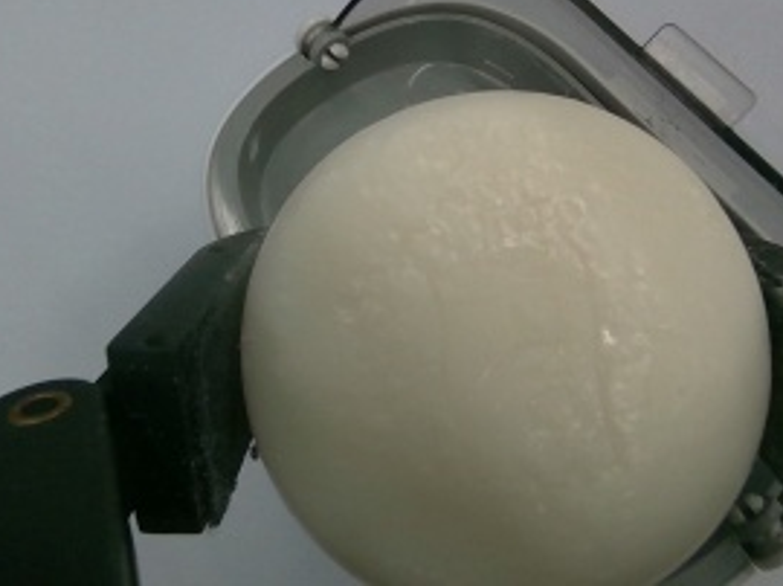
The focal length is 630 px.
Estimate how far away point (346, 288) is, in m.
0.072
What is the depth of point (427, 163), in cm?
7.4
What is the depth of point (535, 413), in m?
0.067
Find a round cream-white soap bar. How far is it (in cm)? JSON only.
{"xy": [508, 355], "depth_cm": 6.8}
